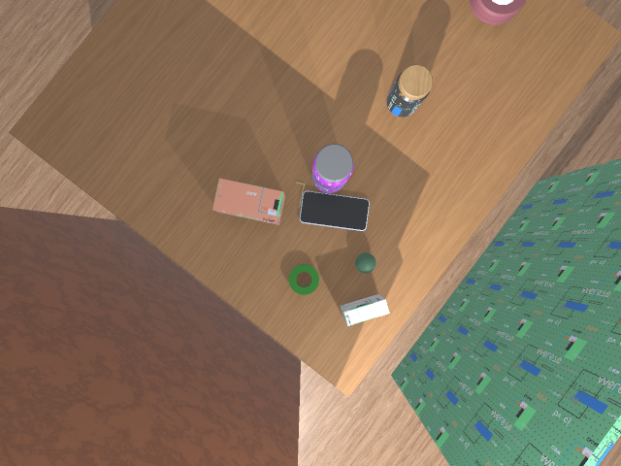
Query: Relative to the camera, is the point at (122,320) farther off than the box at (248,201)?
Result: yes
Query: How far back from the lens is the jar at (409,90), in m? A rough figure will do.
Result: 0.68 m
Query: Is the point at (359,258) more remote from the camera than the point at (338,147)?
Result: yes
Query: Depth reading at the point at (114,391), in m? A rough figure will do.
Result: 0.61 m
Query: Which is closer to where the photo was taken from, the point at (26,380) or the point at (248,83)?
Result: the point at (26,380)
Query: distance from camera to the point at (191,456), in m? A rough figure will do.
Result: 0.60 m
